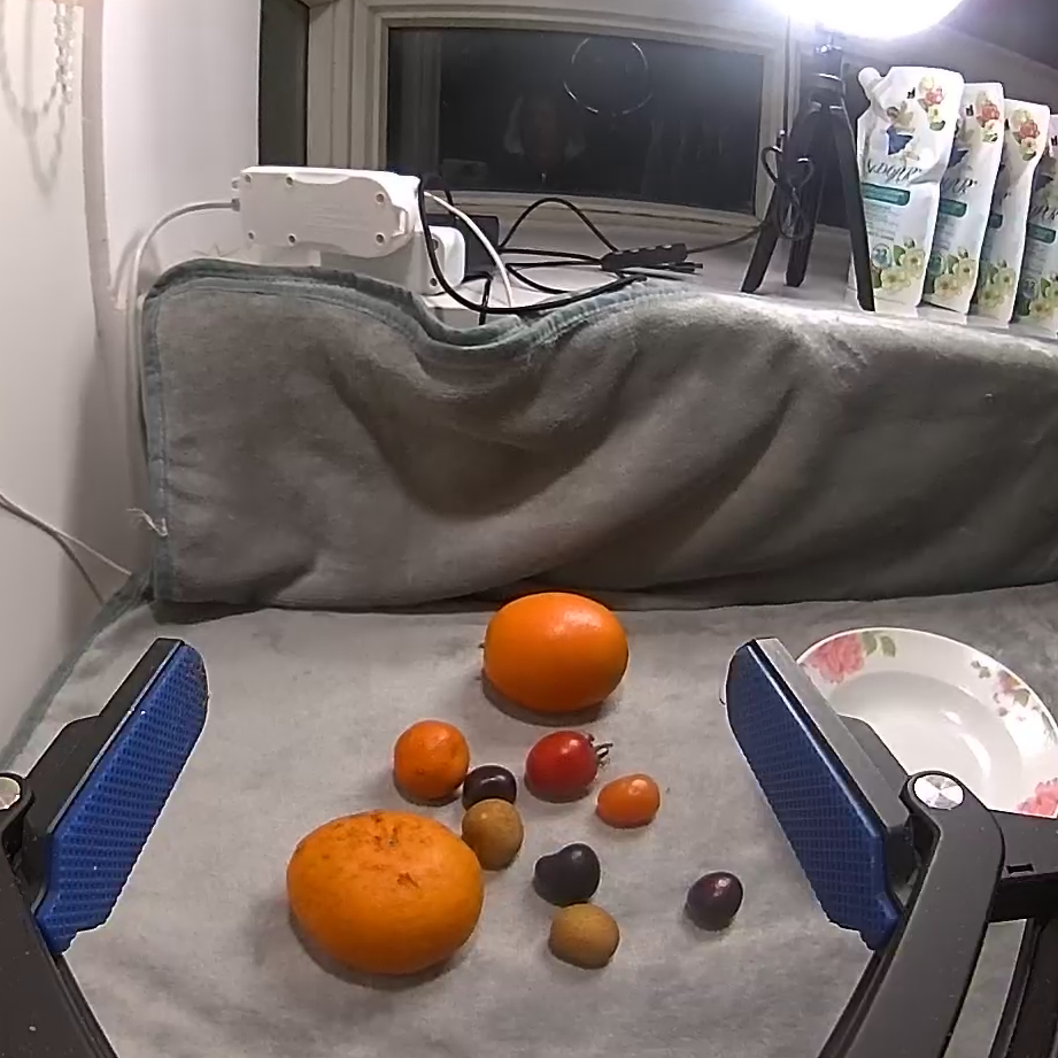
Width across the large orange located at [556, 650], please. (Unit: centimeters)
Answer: 7.6 centimeters.
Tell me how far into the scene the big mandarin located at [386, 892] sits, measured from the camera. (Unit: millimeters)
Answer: 211 millimeters.
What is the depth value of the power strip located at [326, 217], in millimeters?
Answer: 412 millimeters.
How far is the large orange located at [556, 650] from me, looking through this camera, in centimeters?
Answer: 34.3 centimeters.
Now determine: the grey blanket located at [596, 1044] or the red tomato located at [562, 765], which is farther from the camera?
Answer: The red tomato.
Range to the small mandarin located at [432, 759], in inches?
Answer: 11.9 inches.
